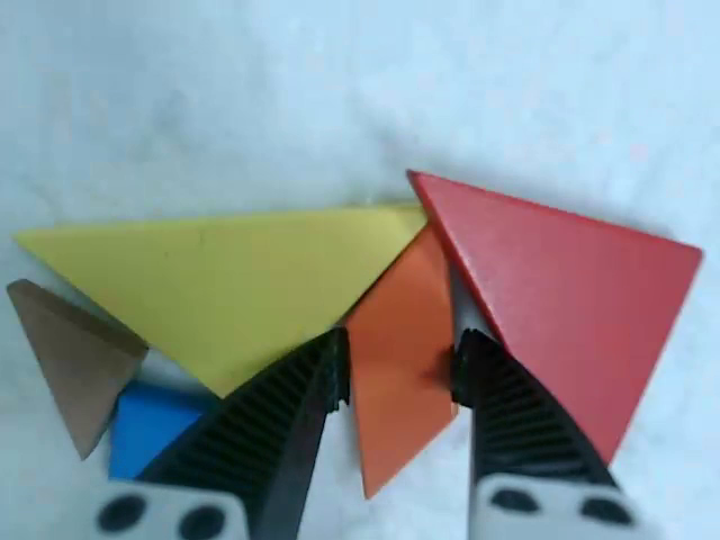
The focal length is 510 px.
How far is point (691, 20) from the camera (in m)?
0.108
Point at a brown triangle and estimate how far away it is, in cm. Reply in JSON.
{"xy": [73, 354], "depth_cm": 12.4}
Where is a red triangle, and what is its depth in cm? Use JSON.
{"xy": [563, 293], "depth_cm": 11.6}
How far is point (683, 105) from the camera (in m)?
0.112
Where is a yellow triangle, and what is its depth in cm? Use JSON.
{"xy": [226, 282], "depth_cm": 12.1}
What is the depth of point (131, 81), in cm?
11.6
